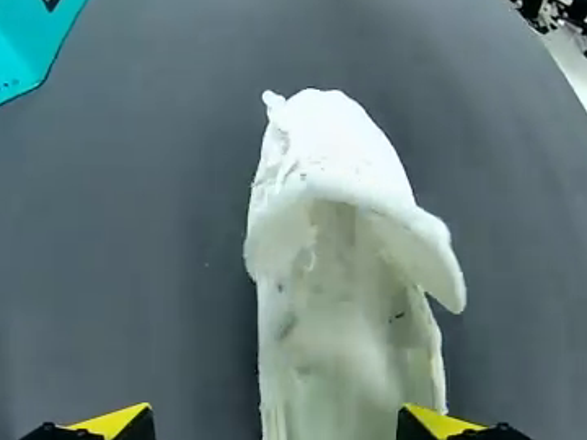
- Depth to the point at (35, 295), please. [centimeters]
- Roughly 21.3 cm from the viewpoint.
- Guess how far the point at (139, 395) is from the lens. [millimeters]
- Around 191 mm.
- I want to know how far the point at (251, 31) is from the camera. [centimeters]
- The point at (251, 31) sits about 32.6 cm away.
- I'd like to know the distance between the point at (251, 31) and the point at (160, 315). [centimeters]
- Approximately 29.2 cm.
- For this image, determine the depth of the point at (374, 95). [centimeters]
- 29.4 cm from the camera.
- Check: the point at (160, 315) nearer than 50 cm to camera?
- yes
